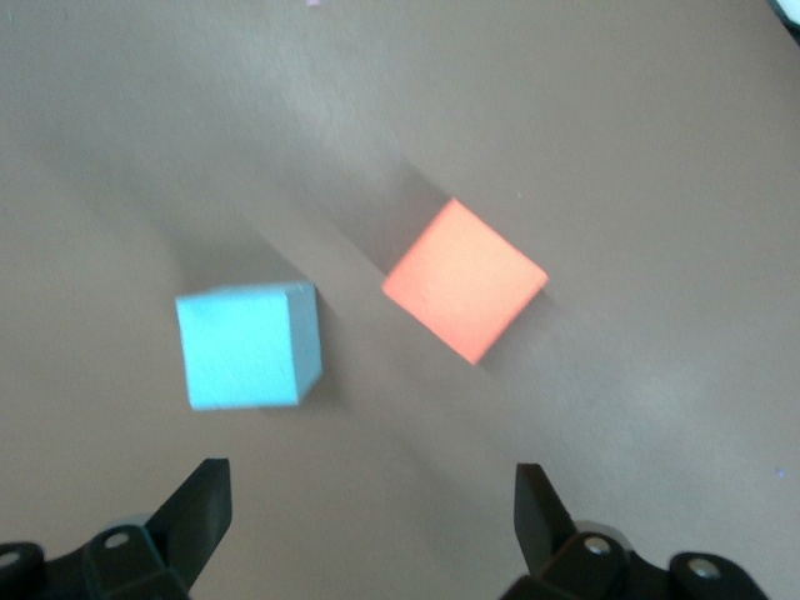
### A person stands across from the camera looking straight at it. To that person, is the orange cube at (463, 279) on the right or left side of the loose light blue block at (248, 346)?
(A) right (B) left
B

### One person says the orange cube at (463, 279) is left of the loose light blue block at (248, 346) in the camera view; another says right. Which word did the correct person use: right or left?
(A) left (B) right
B

